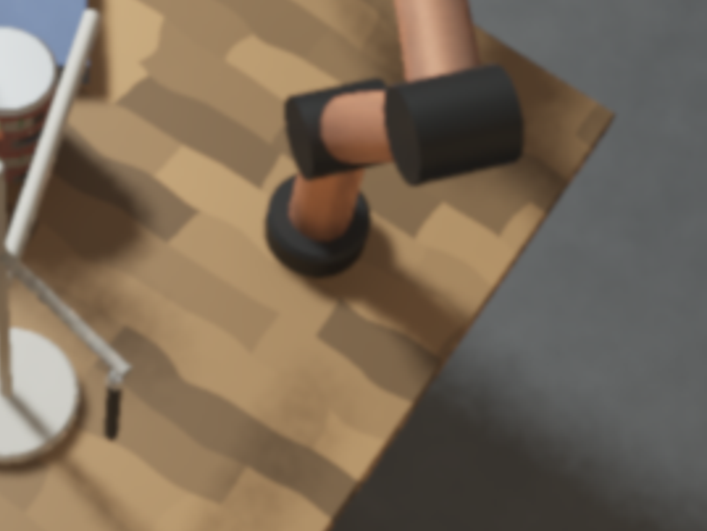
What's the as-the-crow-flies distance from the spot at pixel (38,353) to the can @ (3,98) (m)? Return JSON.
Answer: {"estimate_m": 0.19}
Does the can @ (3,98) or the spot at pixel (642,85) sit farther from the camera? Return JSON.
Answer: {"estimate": "spot at pixel (642,85)"}
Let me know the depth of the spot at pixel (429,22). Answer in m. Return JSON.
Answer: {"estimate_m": 1.24}
